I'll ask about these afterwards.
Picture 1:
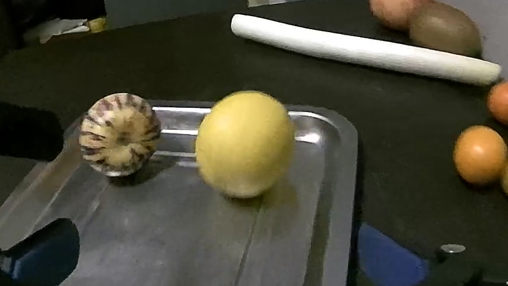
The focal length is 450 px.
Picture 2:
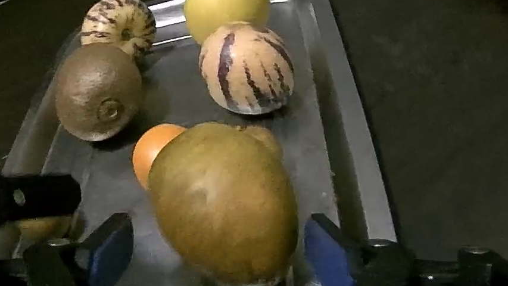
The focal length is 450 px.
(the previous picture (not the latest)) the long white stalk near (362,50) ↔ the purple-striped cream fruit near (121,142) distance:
210 mm
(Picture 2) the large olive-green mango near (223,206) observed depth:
118 mm
